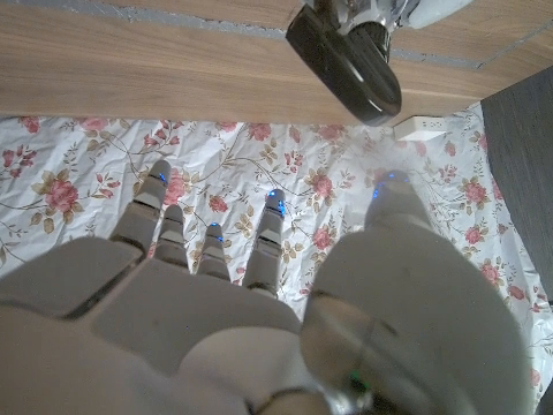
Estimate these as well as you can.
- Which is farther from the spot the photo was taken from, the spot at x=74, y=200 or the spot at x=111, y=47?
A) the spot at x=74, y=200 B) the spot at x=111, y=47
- A
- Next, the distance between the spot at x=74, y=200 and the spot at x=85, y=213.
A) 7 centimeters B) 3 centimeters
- B
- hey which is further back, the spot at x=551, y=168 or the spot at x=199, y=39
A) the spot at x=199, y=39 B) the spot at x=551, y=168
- B
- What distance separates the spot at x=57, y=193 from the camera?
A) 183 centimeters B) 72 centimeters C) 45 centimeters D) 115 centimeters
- C
